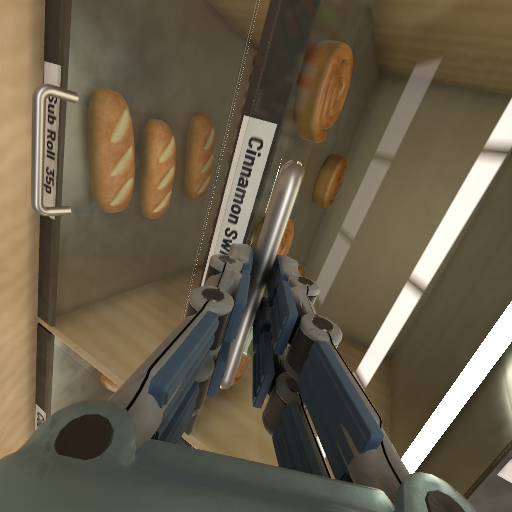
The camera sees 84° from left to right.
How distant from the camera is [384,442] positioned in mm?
65

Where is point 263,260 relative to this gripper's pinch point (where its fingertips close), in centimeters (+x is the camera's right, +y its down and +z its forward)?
(0.6, -2.2, -0.2)

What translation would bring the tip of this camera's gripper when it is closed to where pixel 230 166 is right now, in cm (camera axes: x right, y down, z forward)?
(-2.3, -11.1, 12.3)

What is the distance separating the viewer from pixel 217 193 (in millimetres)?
789

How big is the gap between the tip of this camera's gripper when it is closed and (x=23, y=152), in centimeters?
41.9

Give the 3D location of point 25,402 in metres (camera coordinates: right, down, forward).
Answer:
(-0.442, 0.281, 0.539)

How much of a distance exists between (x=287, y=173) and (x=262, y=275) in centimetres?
5.3

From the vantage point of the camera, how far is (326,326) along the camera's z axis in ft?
0.313

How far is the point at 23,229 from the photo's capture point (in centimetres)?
41.4

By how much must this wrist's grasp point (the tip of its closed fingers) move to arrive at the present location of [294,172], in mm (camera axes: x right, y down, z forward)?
(20, -65, -12)

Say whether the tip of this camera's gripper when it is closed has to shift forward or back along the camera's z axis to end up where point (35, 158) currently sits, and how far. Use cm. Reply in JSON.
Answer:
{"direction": "forward", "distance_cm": 17.1}

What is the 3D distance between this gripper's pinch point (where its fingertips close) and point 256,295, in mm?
7

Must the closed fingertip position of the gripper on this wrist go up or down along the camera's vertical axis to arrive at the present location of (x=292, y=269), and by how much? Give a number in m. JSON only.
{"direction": "up", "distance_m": 0.018}

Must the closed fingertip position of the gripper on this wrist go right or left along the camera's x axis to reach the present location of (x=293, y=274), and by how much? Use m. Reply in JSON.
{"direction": "right", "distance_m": 0.020}

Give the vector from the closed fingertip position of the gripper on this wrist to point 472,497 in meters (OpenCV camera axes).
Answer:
(0.181, 0.175, 0.085)

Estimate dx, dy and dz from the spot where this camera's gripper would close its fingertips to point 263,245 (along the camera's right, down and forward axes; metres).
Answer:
(0.006, -0.030, -0.004)

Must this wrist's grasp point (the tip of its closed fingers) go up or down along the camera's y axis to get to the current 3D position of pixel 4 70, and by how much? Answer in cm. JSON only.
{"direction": "up", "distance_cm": 24.2}

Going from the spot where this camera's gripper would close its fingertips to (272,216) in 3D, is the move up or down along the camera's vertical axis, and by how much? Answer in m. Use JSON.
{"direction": "up", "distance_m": 0.044}
